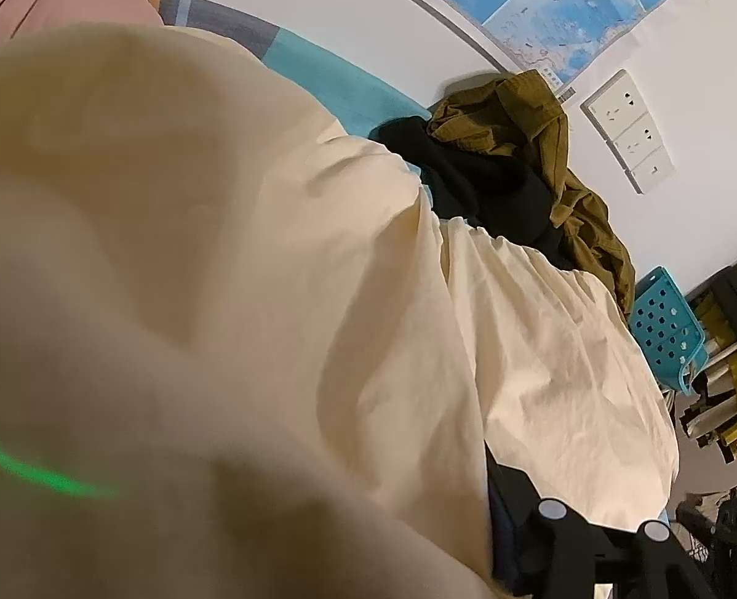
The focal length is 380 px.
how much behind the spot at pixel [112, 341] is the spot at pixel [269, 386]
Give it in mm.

23

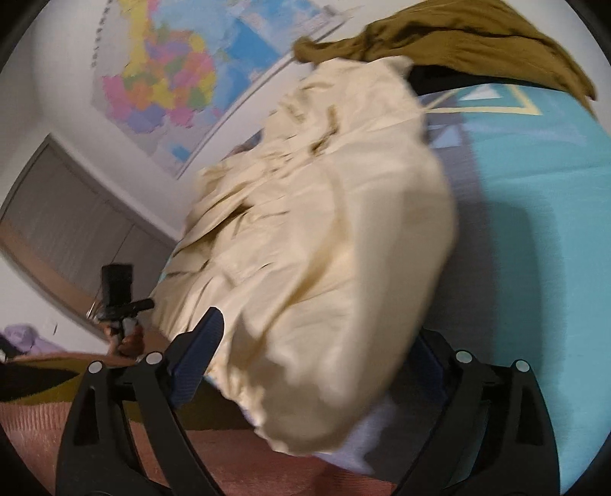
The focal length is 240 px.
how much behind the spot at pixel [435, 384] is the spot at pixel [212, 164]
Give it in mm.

694

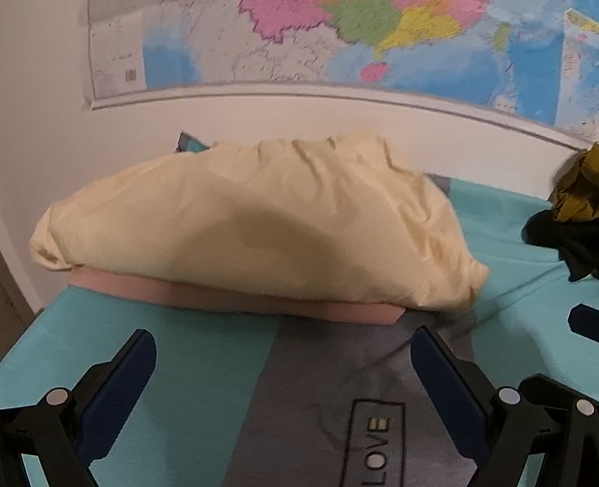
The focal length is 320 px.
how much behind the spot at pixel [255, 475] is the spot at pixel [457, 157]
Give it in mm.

235

